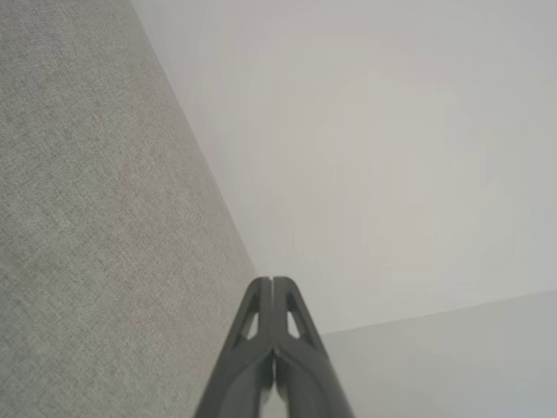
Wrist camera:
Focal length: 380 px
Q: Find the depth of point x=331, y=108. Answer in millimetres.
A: About 614 mm.
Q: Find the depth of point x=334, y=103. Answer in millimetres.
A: About 610 mm.
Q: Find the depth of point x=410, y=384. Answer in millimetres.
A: About 872 mm.
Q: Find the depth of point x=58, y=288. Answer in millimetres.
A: About 184 mm.
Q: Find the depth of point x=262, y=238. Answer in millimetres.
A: About 730 mm.
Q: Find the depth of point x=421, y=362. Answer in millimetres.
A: About 836 mm.
